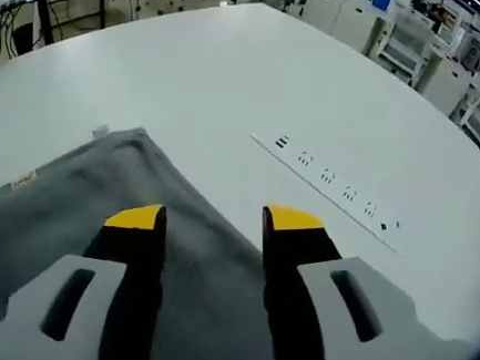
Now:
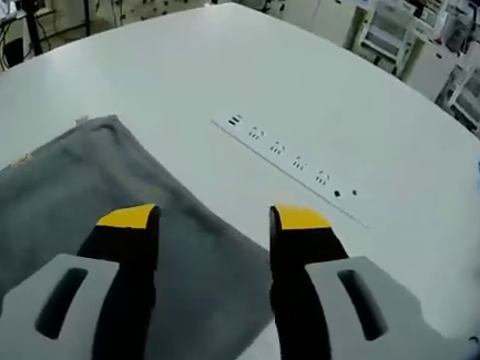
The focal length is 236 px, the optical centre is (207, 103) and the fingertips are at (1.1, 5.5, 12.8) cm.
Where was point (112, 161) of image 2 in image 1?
[140, 185]
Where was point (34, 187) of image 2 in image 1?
[42, 213]
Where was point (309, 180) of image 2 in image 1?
[336, 195]
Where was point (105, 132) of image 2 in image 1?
[131, 150]
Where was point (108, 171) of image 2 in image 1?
[133, 196]
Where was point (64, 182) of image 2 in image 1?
[79, 210]
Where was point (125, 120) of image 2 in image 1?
[152, 134]
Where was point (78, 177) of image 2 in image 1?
[96, 205]
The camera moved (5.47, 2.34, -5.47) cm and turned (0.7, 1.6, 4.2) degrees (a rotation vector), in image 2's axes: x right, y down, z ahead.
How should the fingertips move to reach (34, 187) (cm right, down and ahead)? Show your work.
Same point in image 1: (42, 213)
Lens distortion: too large to triangulate
Depth ≈ 23.5 cm
Right of the camera ≈ -22.8 cm
Down from the camera ≈ 11.1 cm
From the fingertips = (right, down, depth) − fingertips = (-22.8, 11.1, 23.5) − (1.1, 5.5, 12.8) = (-23.9, 5.6, 10.7) cm
Between the fingers? no
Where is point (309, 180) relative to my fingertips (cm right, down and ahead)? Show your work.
Same point in image 1: (336, 195)
Lens distortion: too large to triangulate
Depth ≈ 29.8 cm
Right of the camera ≈ 14.5 cm
Down from the camera ≈ 10.8 cm
From the fingertips = (right, down, depth) − fingertips = (14.5, 10.8, 29.8) − (1.1, 5.5, 12.8) = (13.4, 5.3, 17.0) cm
Between the fingers? no
